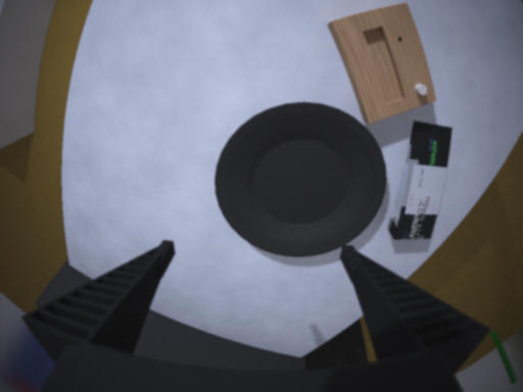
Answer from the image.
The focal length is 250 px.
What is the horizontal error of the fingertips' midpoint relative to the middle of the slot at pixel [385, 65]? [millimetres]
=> 139
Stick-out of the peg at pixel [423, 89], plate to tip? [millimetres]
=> 8
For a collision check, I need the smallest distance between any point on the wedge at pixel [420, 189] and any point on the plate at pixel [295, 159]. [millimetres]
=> 26
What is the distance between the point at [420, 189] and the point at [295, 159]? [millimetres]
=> 144
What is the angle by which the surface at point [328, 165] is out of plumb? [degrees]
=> 90
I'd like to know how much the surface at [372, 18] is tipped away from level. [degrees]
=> 0
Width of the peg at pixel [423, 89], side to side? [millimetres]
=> 9
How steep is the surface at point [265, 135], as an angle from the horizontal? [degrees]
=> 22
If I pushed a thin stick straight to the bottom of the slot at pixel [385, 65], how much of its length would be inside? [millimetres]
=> 7
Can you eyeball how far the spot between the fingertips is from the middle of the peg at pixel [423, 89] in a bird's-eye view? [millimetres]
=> 159
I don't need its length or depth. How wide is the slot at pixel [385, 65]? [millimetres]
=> 20
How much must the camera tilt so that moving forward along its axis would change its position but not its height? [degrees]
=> 60
